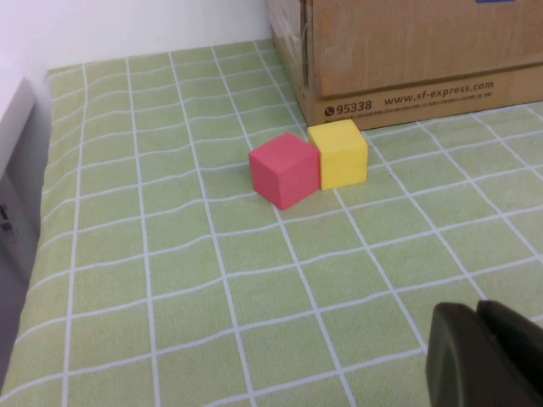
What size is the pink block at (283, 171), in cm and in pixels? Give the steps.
Real size ~ 6.1 cm
Opposite edges: (253, 188), (318, 153)
Apparent size = sqrt((318 - 253)**2 + (188 - 153)**2) = 74 px
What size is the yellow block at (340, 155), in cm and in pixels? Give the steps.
Real size ~ 5.1 cm
Opposite edges: (334, 122), (347, 185)
Apparent size = sqrt((347 - 334)**2 + (185 - 122)**2) = 64 px
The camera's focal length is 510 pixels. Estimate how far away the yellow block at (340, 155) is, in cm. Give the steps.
Distance = focal length * real size / apparent size = 510 * 5.1 / 64 = 40.6 cm
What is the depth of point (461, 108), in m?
0.47
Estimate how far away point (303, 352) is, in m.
0.30
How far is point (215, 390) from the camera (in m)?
0.28
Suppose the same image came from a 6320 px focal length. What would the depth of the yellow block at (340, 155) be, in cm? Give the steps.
Distance = focal length * real size / apparent size = 6320 * 5.1 / 64 = 503.6 cm
